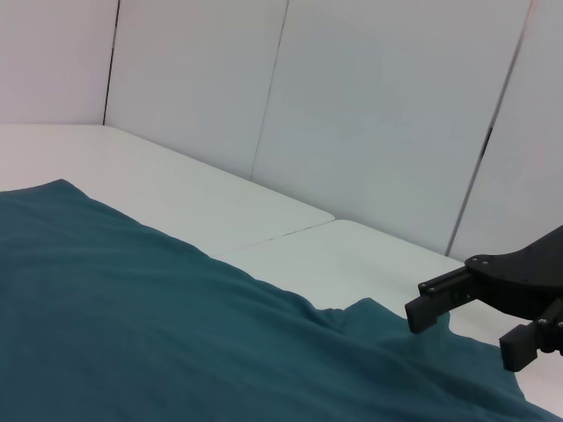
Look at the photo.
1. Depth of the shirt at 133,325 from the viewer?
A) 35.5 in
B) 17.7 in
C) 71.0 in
B) 17.7 in
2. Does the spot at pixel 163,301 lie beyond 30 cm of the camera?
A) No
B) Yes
B) Yes
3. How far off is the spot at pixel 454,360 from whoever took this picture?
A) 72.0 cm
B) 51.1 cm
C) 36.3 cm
B) 51.1 cm
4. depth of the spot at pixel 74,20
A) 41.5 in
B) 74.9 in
A) 41.5 in
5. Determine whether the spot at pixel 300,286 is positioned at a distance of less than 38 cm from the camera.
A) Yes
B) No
B) No
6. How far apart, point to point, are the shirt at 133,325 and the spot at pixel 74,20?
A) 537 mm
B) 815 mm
B) 815 mm
